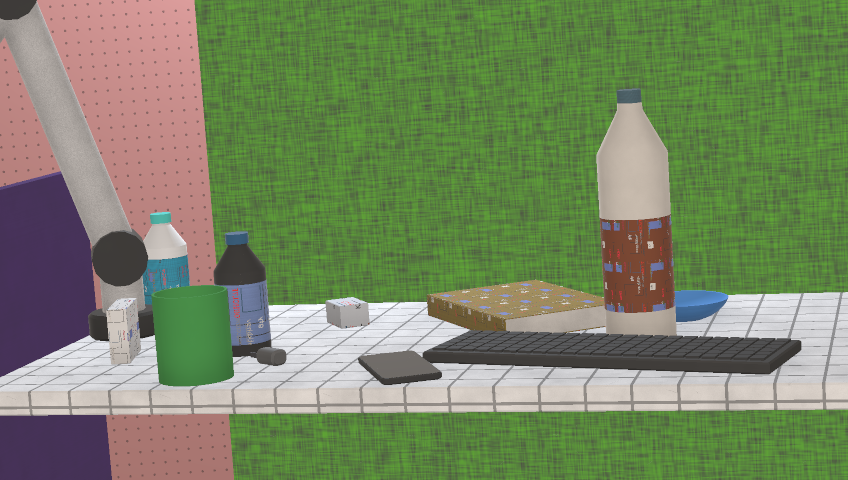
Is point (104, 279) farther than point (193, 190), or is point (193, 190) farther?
point (193, 190)

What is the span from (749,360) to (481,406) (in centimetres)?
30.6

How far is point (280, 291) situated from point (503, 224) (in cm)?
40.0

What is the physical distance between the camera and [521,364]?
222.9 cm

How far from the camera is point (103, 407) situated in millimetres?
2255

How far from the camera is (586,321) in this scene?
243.0cm

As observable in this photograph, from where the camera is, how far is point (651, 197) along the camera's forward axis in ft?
7.506

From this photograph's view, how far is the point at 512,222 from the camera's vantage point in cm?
301.4

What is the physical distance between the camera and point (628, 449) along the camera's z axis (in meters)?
3.022

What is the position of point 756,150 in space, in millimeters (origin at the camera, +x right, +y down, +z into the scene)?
(514, -138, 2901)

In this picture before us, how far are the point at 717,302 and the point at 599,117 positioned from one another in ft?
2.011

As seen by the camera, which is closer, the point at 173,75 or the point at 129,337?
the point at 129,337

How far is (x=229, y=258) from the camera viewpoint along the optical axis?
240.1cm

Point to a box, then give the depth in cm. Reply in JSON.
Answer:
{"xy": [347, 312], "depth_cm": 255.3}

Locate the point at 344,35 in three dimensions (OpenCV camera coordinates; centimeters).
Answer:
(-12.9, -33.1, 303.7)

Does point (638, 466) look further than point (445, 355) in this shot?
Yes

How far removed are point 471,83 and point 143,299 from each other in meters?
0.691

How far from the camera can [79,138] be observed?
2.549 metres
